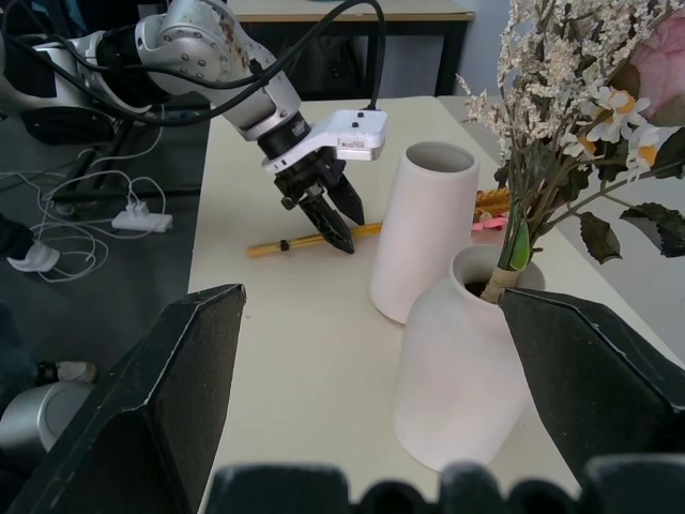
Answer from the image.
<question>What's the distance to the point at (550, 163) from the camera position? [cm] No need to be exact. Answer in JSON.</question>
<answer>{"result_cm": 17}</answer>
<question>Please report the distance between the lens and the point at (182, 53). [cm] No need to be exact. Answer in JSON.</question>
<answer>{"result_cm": 31}</answer>
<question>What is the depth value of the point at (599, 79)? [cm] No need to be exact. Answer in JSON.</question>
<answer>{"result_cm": 15}</answer>
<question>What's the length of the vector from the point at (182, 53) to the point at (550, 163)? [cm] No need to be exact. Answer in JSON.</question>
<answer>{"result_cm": 27}</answer>
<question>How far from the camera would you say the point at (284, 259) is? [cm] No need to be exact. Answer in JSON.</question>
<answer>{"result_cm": 42}</answer>
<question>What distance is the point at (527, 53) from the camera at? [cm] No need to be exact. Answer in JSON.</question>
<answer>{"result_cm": 17}</answer>
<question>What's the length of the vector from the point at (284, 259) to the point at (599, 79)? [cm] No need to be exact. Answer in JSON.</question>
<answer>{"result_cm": 32}</answer>
